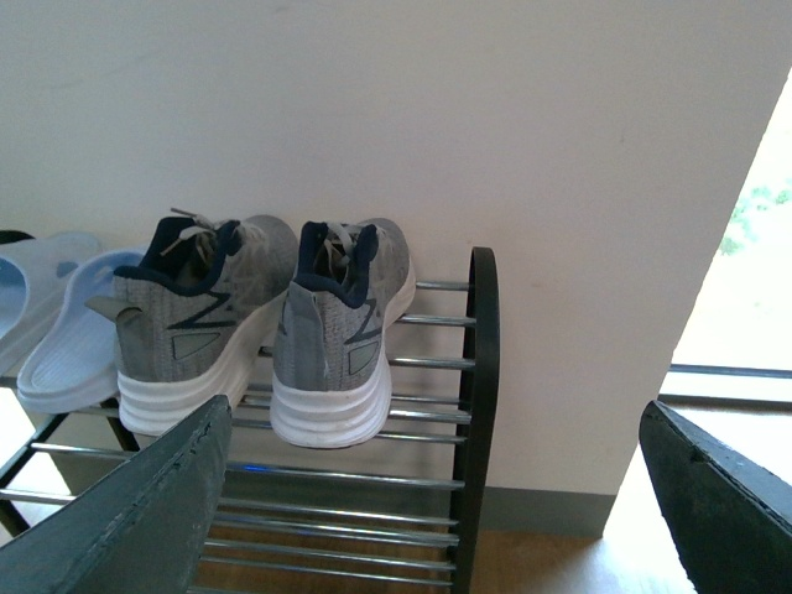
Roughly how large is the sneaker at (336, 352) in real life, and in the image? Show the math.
Real span ≈ 17.2 cm
Edge pixels: (316, 446), (365, 222)
Span in the image = sqrt((365 - 316)^2 + (446 - 222)^2) = 229 px
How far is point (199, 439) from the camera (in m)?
0.08
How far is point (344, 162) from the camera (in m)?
0.52
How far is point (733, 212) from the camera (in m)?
0.51
